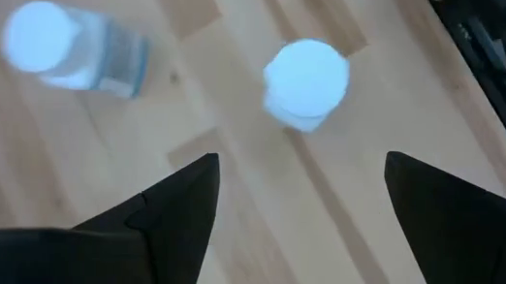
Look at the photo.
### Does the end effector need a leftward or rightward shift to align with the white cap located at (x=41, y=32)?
Left, that's it.

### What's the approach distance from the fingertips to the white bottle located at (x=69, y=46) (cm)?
It's 7.3 cm.

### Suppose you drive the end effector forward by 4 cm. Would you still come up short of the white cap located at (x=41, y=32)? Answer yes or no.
Yes

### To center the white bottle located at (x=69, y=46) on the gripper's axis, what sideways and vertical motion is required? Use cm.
It's 12.0 cm to the left and 3.2 cm up.

